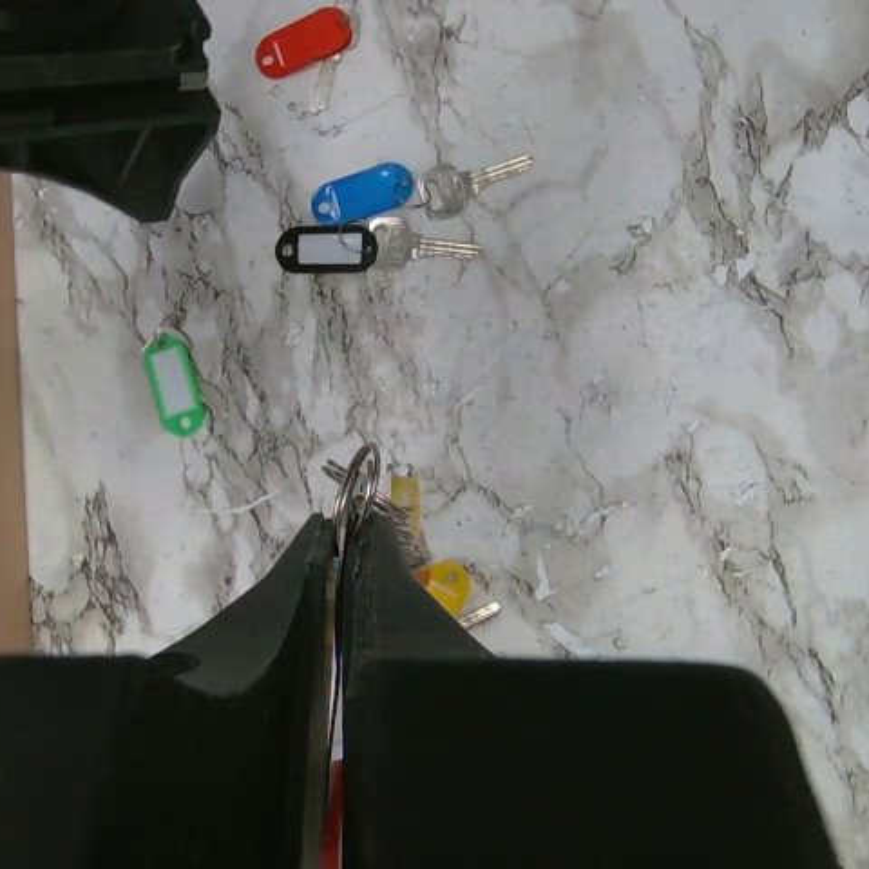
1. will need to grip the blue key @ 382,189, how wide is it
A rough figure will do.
About 2 centimeters
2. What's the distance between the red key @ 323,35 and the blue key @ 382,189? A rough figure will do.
About 8 centimeters
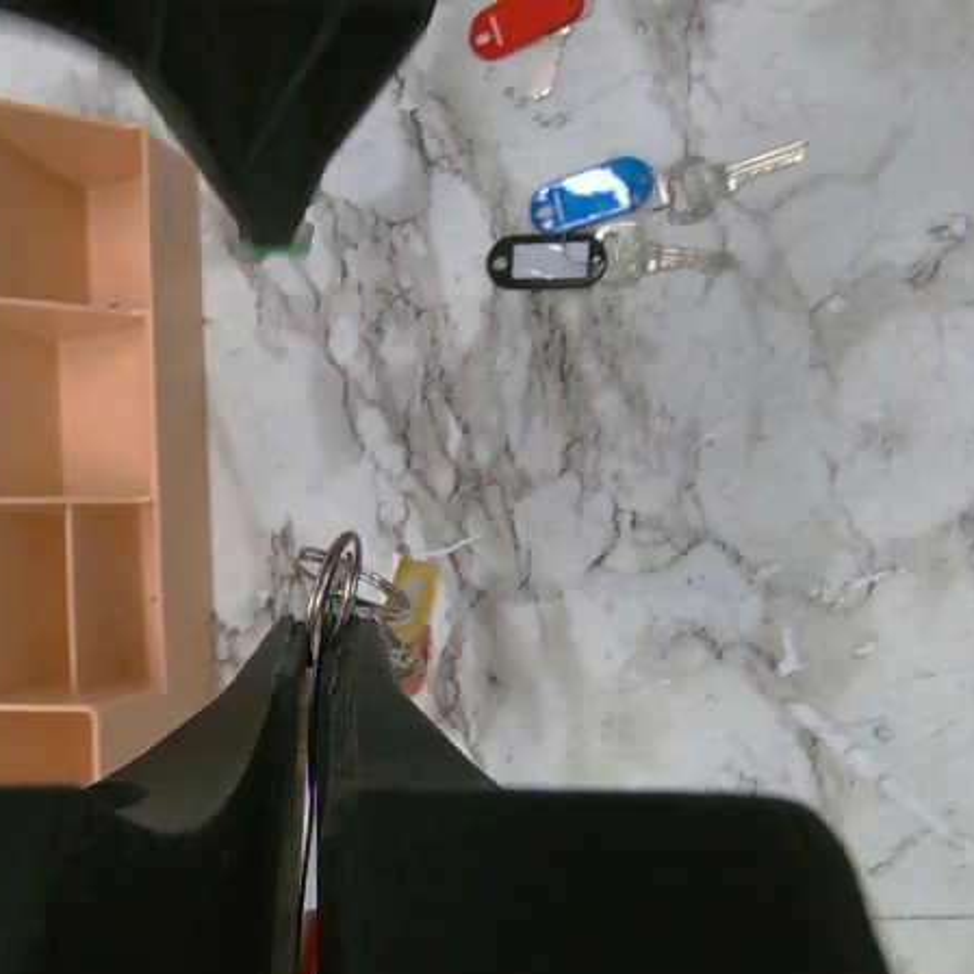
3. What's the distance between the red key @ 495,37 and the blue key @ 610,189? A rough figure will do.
About 8 centimeters
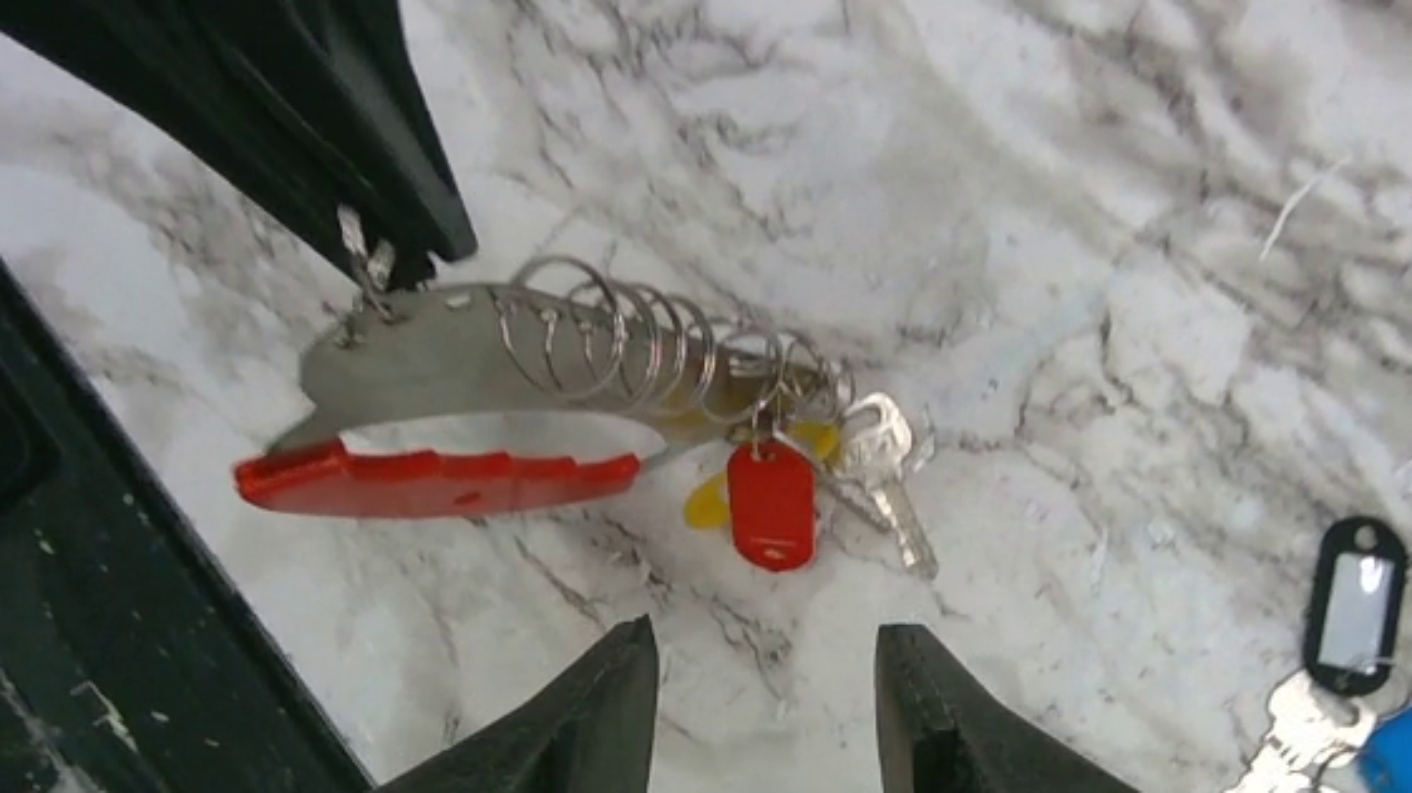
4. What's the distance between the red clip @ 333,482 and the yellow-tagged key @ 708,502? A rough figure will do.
About 11 centimeters
